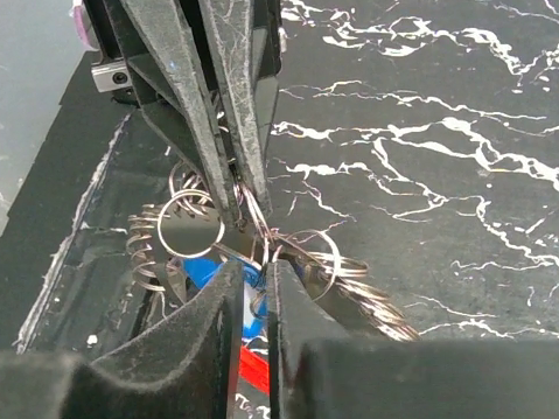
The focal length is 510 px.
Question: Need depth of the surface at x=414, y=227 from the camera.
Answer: 34.3 centimetres

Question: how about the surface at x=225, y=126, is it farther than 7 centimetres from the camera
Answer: Yes

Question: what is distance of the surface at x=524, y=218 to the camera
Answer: 34.4 centimetres

